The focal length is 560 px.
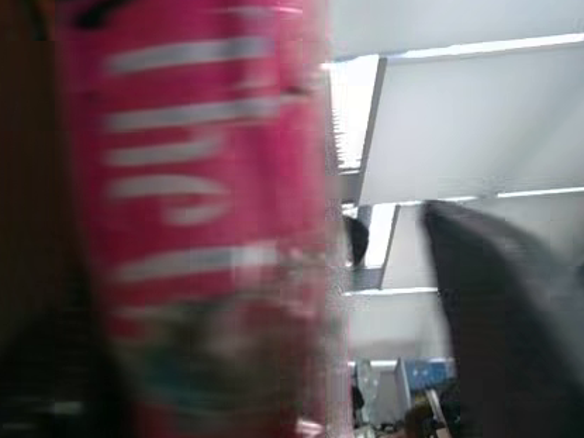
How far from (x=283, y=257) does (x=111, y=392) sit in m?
0.03

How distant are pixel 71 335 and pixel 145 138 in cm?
2.8

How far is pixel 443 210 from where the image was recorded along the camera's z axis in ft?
0.33

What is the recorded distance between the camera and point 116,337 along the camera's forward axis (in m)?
0.07

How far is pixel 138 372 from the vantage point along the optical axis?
68 mm

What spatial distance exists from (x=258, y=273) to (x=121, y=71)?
2.8cm

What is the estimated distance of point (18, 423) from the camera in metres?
0.06

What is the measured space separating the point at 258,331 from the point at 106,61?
0.04m

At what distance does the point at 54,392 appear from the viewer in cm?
6.1

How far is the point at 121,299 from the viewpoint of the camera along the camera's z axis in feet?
0.21

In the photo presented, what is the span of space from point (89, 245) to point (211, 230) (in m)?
0.01

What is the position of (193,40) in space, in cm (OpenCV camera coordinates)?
(-1.1, -2.0, 6.1)

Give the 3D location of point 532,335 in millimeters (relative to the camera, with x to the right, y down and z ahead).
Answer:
(29, 14, 70)

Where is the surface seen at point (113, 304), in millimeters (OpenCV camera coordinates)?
(-21, 10, 65)

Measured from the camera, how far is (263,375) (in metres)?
0.07

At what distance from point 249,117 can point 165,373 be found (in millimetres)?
33

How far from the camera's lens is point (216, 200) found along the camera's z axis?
61mm

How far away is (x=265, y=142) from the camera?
6.2 cm
